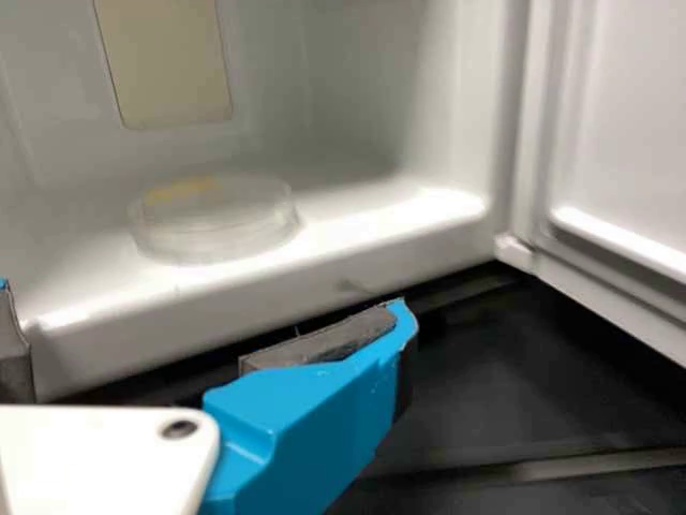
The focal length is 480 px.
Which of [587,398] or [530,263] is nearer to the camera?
[587,398]

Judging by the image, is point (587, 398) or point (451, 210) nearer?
point (587, 398)

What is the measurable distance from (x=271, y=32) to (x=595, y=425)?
45.5 centimetres

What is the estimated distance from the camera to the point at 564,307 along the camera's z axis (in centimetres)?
34.5

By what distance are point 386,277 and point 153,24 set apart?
0.35 meters

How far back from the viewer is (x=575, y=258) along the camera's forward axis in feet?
0.90

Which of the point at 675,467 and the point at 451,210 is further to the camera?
the point at 451,210

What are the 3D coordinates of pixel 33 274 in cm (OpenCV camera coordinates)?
(-17.6, 1.2, 27.9)

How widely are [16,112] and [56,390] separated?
33.4 centimetres

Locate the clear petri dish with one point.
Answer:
(215, 215)

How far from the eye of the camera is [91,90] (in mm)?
464

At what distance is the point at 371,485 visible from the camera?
22.2 centimetres

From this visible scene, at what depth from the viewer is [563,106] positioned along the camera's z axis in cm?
26.1

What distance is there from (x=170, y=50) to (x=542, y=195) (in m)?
0.38

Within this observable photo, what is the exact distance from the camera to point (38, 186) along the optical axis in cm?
47.4

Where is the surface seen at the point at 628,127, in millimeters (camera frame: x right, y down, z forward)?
(134, -58, 224)

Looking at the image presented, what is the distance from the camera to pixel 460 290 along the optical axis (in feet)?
1.08

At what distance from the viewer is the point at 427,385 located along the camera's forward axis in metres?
0.28
